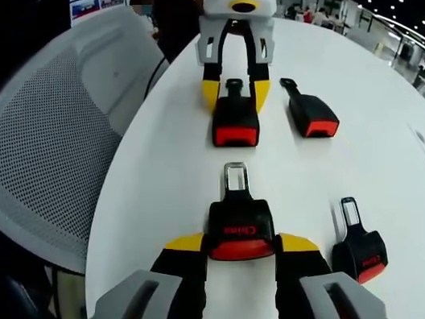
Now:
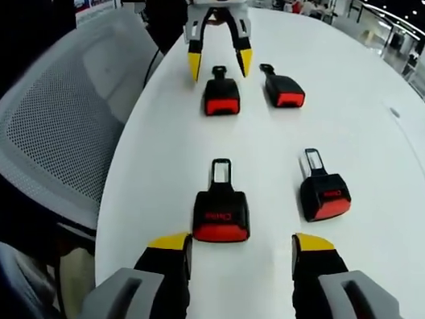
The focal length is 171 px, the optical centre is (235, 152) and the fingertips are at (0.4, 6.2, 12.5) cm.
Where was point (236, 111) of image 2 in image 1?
[253, 143]
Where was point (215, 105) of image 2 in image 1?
[227, 135]
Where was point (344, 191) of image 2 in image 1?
[382, 255]
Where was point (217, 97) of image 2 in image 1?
[230, 123]
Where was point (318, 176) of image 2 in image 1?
[355, 236]
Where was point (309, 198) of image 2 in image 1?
[344, 267]
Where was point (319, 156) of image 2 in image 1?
[356, 207]
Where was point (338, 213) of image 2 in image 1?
[372, 276]
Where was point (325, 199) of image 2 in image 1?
[363, 269]
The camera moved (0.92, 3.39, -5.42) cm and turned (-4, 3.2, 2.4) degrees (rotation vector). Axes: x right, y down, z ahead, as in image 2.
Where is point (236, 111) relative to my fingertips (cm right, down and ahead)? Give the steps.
In image 1: (253, 143)
Lens distortion: small
With the camera's turn undone = (253, 143) rotated by (4, -3.2, -2.4) degrees = (243, 130)
Shift in y = 130 - 111 = 19 px
Pixels from centre = 130 - 152 = -22 px
Depth = (focal length * move down - pixels from centre * move ahead) / shift = (171 * 3.39 - (-22) * (-5.42)) / 19 = (579.69 - 119.24) / 19 = 460.45 / 19 = 24.2 cm
Right of the camera ≈ 0.0 cm
Down from the camera ≈ -5.9 cm
Offset = (right, down, depth) - fingertips = (0.0, -5.9, 24.2) - (0.4, 6.2, 12.5) = (-0.4, -12.1, 11.7) cm
Would closing now pinch that exact spot? no
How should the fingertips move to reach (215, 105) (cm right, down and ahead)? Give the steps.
In image 1: (227, 135)
Lens distortion: small
With the camera's turn undone = (227, 135) rotated by (4, -3.2, -2.4) degrees = (216, 123)
Shift in y = 123 - 105 = 18 px
Pixels from centre = 123 - 152 = -29 px
Depth = (focal length * move down - pixels from centre * move ahead) / shift = (171 * 3.39 - (-29) * (-5.42)) / 18 = (579.69 - 157.18) / 18 = 422.51 / 18 = 23.5 cm
Right of the camera ≈ -2.9 cm
Down from the camera ≈ -6.6 cm
Offset = (right, down, depth) - fingertips = (-2.9, -6.6, 23.5) - (0.4, 6.2, 12.5) = (-3.3, -12.8, 11.0) cm
Would closing now pinch that exact spot? no
